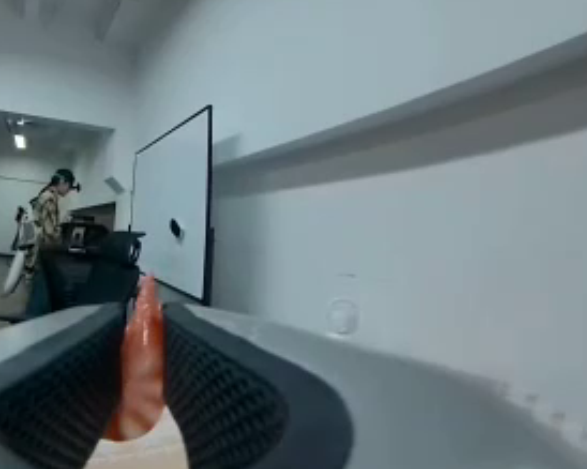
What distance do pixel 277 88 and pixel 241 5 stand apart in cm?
63.9

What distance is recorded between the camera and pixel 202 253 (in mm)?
1439

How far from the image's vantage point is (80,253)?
4.899 feet

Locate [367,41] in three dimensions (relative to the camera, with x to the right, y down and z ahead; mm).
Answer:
(277, -581, 975)

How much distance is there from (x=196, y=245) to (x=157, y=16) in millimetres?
2470

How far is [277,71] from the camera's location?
1307 millimetres

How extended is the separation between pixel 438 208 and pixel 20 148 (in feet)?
19.061

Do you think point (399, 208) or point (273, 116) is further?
point (273, 116)

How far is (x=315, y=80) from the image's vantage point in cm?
115.2

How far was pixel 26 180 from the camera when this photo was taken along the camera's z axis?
4.117m

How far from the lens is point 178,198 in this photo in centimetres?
166.2

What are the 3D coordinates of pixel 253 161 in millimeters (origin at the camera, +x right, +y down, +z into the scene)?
(-194, -377, 1702)

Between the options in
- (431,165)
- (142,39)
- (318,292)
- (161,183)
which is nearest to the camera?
(431,165)

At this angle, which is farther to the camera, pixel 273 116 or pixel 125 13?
pixel 125 13

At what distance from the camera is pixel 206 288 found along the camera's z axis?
1.428m

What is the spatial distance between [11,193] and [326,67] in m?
5.504

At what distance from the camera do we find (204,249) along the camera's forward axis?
1431 mm
